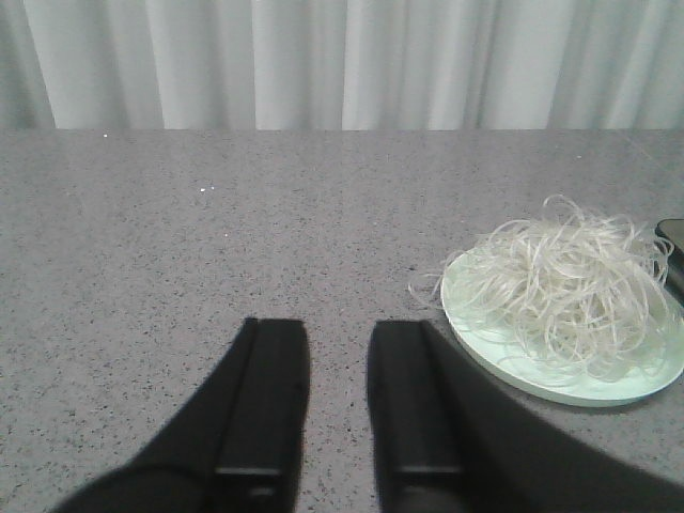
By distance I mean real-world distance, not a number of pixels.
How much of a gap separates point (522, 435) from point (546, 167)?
658 millimetres

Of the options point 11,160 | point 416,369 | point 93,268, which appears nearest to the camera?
point 416,369

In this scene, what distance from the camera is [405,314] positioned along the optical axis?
439 millimetres

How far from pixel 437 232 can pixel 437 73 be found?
30.6 cm

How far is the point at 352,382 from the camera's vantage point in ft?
1.242

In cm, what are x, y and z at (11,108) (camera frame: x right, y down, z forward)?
(-48.2, -18.1, 76.7)

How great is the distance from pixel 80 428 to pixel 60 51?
0.556 meters

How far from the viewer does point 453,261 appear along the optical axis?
459 millimetres

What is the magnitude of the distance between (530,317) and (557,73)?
0.495 m

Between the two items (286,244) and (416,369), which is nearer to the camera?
(416,369)

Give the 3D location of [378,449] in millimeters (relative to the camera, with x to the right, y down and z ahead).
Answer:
(6, 33, 81)

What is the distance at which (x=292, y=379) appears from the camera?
0.294ft

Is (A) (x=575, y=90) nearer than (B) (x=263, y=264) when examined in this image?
No

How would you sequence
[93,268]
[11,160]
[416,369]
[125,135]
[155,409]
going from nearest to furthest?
1. [416,369]
2. [155,409]
3. [93,268]
4. [11,160]
5. [125,135]

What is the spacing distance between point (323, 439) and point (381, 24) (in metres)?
0.560

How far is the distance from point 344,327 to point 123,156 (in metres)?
0.431

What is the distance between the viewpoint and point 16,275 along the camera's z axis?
18.85 inches

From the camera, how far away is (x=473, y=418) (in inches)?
3.03

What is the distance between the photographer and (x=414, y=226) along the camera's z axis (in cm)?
55.4

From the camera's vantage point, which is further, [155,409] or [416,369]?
[155,409]

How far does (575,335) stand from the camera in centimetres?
36.7

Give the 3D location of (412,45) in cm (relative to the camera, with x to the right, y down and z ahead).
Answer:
(9.9, -26.8, 75.3)

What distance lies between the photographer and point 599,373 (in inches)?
14.54
